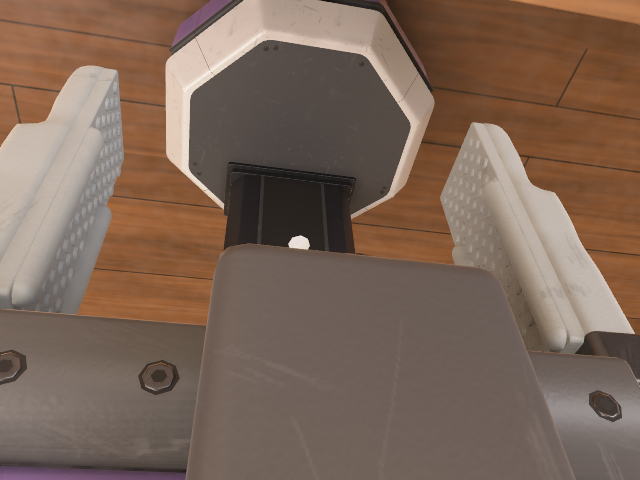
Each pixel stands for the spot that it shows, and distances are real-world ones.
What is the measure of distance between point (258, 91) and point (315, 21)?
0.148m

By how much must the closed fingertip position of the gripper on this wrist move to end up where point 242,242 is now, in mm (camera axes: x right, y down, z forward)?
(-120, 33, 741)

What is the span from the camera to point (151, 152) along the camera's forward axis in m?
1.304

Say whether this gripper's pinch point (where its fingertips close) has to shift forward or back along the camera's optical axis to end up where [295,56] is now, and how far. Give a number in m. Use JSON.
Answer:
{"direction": "forward", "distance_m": 0.738}

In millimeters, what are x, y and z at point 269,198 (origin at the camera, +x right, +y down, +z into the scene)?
(-91, -75, 990)

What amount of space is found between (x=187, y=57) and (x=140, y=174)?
49.1 cm

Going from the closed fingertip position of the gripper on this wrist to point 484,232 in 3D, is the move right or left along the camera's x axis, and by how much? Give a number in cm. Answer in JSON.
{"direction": "right", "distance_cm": 4.8}

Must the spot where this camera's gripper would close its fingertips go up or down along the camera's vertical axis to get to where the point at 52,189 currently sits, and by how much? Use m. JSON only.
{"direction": "down", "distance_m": 0.019}

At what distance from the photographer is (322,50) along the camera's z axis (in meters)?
0.888

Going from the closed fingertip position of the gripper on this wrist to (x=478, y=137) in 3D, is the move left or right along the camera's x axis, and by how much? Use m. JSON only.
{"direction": "right", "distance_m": 0.050}

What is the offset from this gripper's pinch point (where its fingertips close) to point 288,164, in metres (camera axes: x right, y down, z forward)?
(-0.053, -0.115, 0.885)

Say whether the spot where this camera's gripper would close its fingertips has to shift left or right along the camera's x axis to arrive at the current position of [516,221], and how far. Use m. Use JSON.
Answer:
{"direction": "right", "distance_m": 0.051}

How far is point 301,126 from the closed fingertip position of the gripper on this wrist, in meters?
0.847

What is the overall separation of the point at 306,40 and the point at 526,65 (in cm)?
56.8

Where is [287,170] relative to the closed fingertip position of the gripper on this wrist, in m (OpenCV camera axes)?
(-0.055, -0.104, 0.888)

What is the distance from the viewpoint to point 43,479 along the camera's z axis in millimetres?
57

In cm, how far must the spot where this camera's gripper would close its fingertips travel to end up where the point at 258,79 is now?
80.6

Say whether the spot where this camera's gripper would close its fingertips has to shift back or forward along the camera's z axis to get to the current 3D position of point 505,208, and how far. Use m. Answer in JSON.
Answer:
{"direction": "back", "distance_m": 0.029}

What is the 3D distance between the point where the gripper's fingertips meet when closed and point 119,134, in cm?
4.7

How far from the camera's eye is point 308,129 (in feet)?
3.245
